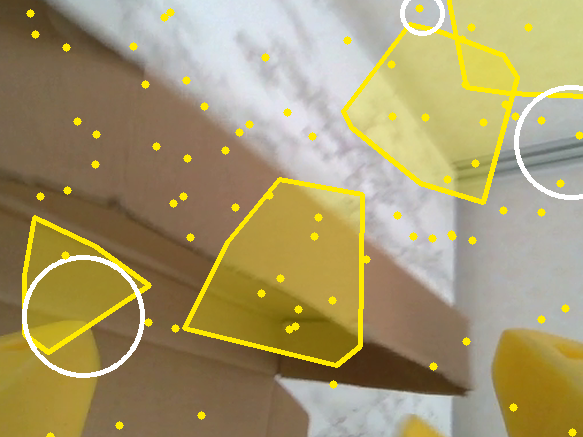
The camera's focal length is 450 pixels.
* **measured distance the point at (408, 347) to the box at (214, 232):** 0.137 metres
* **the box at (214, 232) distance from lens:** 0.132 metres
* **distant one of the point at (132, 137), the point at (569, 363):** the point at (132, 137)
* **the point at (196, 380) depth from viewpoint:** 0.318 metres
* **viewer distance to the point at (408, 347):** 0.225 metres
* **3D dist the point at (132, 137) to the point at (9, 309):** 0.171 metres
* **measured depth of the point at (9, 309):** 0.231 metres
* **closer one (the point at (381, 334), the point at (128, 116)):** the point at (128, 116)
